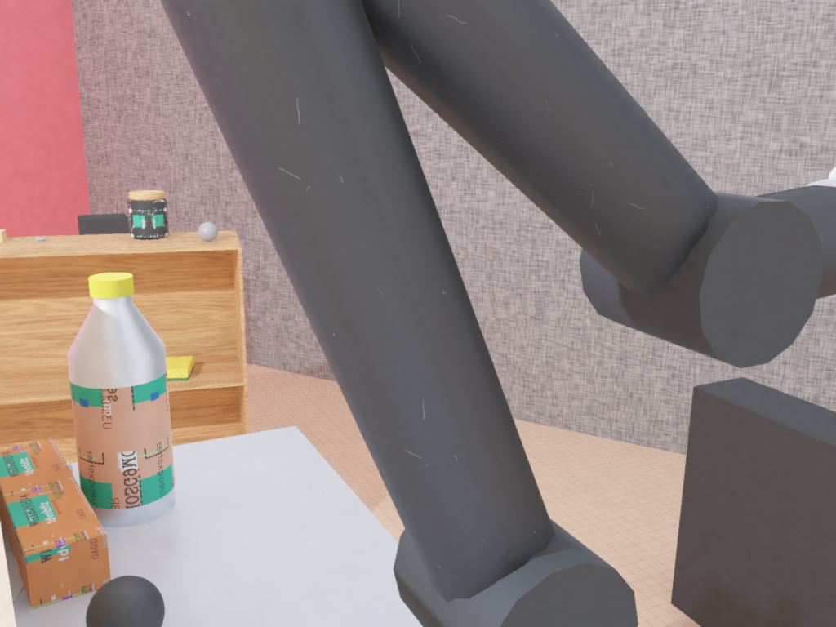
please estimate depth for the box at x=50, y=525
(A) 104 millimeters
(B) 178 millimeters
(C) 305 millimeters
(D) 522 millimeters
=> D
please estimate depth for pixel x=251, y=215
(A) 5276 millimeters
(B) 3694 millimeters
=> B
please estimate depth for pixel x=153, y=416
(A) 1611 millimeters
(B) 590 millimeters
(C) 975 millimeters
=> B
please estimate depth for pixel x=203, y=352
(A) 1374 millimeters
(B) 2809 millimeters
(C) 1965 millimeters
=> C
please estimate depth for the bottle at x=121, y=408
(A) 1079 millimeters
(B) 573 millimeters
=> B
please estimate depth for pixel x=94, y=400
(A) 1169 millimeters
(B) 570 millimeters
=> B
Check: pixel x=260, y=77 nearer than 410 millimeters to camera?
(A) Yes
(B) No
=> A
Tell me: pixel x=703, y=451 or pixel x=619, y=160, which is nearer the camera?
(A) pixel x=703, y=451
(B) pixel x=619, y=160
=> B
